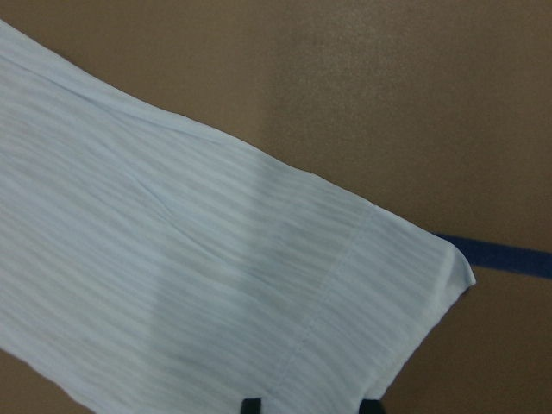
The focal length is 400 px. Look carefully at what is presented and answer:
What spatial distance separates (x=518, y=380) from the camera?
0.488 ft

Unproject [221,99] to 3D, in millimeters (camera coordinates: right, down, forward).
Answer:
(-24, -46, 173)

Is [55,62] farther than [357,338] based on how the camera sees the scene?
Yes

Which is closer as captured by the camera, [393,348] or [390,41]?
[393,348]

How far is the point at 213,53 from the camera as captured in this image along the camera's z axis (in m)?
0.176

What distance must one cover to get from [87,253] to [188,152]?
59 millimetres

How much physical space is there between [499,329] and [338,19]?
14.3 cm

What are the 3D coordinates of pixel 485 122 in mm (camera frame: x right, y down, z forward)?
(86, -34, 164)

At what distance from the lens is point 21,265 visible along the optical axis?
0.167 meters

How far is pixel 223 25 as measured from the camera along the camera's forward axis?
0.584ft

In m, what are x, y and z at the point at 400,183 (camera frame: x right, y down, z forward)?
(0.050, -0.009, 0.163)

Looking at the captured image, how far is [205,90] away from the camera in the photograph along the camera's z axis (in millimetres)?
174

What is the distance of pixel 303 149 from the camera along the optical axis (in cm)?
16.8

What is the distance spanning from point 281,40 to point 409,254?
10.6cm

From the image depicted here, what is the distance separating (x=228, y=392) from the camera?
15.4cm

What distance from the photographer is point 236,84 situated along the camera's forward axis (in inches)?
6.83

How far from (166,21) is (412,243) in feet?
0.474

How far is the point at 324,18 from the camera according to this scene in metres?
0.175

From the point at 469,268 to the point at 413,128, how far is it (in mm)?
60

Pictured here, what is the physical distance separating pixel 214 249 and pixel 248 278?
18 mm
